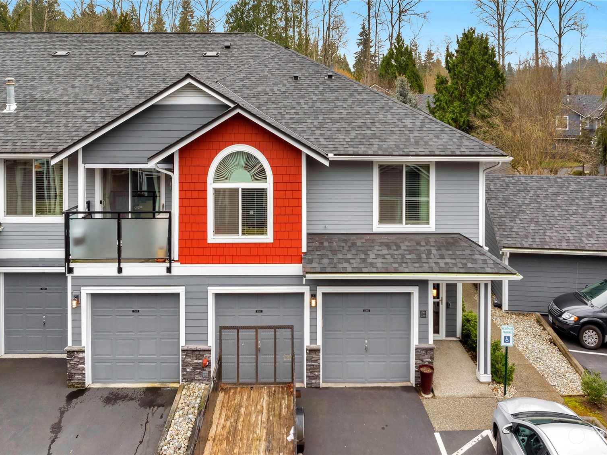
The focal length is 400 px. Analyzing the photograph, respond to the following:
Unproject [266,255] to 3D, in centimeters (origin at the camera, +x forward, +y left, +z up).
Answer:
(924, 86, -65)

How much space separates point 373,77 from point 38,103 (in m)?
27.9

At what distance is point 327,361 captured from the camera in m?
9.57

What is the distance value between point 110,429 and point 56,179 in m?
6.38

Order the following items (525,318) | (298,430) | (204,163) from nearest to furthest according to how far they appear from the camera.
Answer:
(298,430)
(204,163)
(525,318)

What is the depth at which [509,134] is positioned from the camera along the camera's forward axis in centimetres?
2281

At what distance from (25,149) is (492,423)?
1245 cm

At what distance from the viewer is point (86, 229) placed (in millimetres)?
9135

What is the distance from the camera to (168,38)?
48.9 ft

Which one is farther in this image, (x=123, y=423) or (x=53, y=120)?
(x=53, y=120)

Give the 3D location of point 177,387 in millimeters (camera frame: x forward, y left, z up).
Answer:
(9434, 2999, -3797)

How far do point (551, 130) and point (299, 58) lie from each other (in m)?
17.8

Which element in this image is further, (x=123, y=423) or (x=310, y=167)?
(x=310, y=167)

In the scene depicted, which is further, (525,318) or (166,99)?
(525,318)

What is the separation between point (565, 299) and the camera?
12.2 meters

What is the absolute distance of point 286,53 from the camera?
1390 cm

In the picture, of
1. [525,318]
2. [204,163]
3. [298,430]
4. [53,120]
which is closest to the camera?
[298,430]

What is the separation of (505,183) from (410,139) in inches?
279

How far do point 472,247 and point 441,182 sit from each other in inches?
70.9

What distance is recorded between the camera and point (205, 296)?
30.5 feet

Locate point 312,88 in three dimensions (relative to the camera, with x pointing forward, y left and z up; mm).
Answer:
(12107, -277, 4246)

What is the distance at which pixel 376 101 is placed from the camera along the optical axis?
454 inches

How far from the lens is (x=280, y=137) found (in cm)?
900
